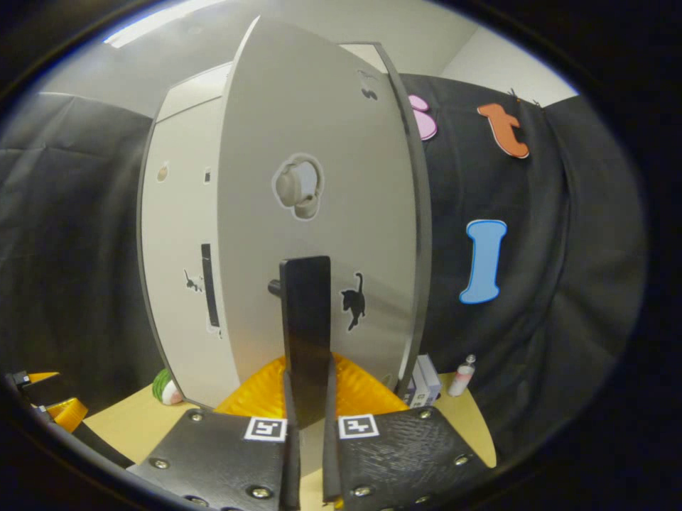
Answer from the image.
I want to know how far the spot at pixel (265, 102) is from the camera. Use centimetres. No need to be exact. approx. 12 centimetres
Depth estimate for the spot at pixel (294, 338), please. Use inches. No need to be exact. approx. 4 inches
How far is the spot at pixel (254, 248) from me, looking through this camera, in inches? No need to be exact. approx. 5 inches
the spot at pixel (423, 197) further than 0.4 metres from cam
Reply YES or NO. NO
